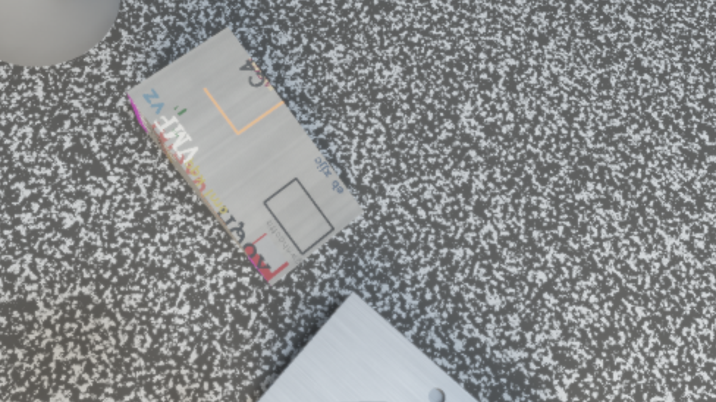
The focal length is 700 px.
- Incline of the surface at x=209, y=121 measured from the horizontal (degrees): 18
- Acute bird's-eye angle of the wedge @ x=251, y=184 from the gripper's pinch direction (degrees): 51
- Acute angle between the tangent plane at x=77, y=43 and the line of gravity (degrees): 9
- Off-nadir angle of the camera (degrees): 20
